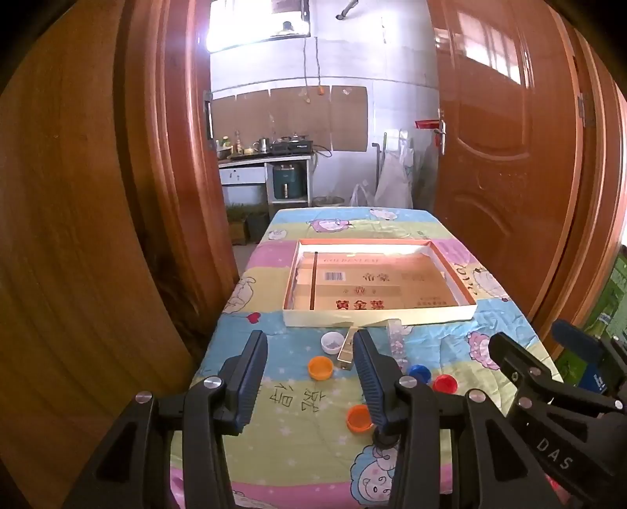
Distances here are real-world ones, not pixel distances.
Measured point to point, pixel <240, 194> and pixel <363, 337> are 87.5 inches apart.
Measured point to point, pixel <281, 199> and pixel <257, 228> are 12.8 inches apart.
Measured point to point, pixel <457, 126> and pixel <155, 153> are 44.8 inches apart.
The distance from the camera to pixel <466, 154> comes out to 30.6 inches.
Along the camera's viewing axis, pixel <155, 153> is 8.4 inches out.
Pixel <363, 337> has a depth from the camera of 4.3 inches.
As far as I can tell, pixel <240, 194> is 81.9 inches from the camera.
